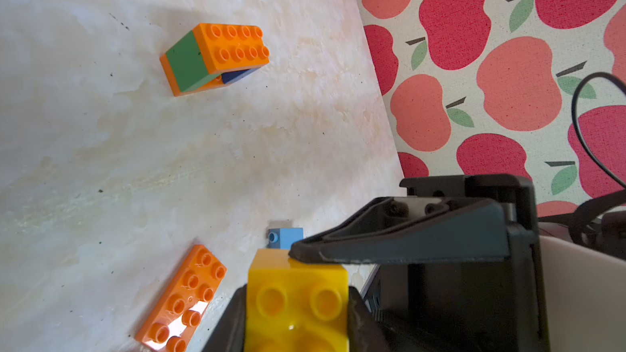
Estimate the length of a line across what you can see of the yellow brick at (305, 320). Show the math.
Real size ≈ 2.9 cm
Endpoints: (246, 319), (346, 322)
Size in pixels = √((346 − 246)² + (322 − 319)²) = 100 px
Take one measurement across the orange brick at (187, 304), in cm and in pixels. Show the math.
Real size ≈ 3.0 cm
Endpoints: (165, 290), (201, 313)
Size in pixels = √((201 − 165)² + (313 − 290)²) = 43 px
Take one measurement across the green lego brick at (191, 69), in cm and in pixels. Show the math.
Real size ≈ 3.6 cm
Endpoints: (175, 44), (201, 85)
Size in pixels = √((201 − 175)² + (85 − 44)²) = 49 px
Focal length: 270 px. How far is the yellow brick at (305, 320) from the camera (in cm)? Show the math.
Depth = focal length × real size / size in pixels = 270 × 2.9 / 100 = 7.8 cm
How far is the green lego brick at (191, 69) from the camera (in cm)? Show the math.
Depth = focal length × real size / size in pixels = 270 × 3.6 / 49 = 19.8 cm
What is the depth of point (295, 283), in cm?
8.1
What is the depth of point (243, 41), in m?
0.218
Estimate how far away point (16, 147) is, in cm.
14.3
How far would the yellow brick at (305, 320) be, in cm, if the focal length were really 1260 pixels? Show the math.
Depth = focal length × real size / size in pixels = 1260 × 2.9 / 100 = 36.5 cm
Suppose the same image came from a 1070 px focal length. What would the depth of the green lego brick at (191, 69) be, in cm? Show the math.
Depth = focal length × real size / size in pixels = 1070 × 3.6 / 49 = 78.6 cm
